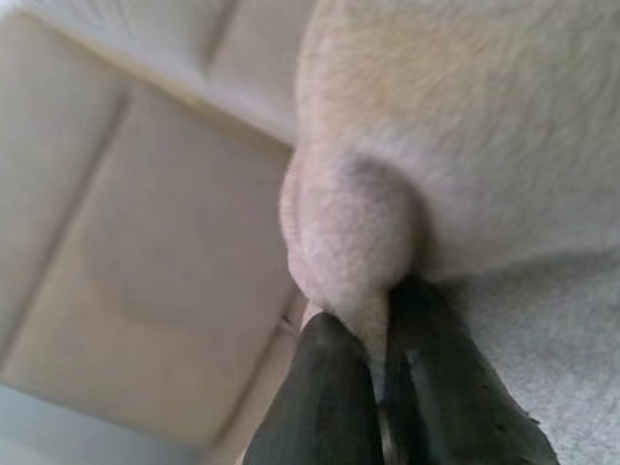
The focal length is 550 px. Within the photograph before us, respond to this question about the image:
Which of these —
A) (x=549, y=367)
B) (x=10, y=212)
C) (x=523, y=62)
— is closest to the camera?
(x=523, y=62)

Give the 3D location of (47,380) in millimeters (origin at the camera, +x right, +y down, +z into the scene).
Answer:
(-425, 241, 884)

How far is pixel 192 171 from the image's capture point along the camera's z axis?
2.907ft

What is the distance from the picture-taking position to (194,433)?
0.98 meters

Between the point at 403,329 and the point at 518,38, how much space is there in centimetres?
3.8

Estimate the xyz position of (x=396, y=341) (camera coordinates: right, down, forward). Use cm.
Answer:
(1.2, 1.5, 7.3)

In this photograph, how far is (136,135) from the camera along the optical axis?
33.96 inches

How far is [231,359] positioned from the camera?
0.96 metres

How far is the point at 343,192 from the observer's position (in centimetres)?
7.0

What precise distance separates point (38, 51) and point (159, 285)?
39.0cm

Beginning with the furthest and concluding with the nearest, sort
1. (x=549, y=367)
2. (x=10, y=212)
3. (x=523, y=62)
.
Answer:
(x=10, y=212) → (x=549, y=367) → (x=523, y=62)

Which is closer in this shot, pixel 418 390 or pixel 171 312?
pixel 418 390

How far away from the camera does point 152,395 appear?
0.93 m

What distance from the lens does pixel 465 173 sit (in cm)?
6.7

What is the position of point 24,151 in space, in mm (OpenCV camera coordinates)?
(-428, -121, 838)

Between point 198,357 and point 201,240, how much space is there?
0.679 feet

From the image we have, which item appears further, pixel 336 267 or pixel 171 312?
pixel 171 312

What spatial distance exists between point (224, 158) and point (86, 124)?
21.2 centimetres

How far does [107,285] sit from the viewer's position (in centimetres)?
88.1

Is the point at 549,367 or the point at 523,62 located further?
the point at 549,367

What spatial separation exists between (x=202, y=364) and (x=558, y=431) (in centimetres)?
90.8

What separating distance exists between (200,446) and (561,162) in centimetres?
104.4

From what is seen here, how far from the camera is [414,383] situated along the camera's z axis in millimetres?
67
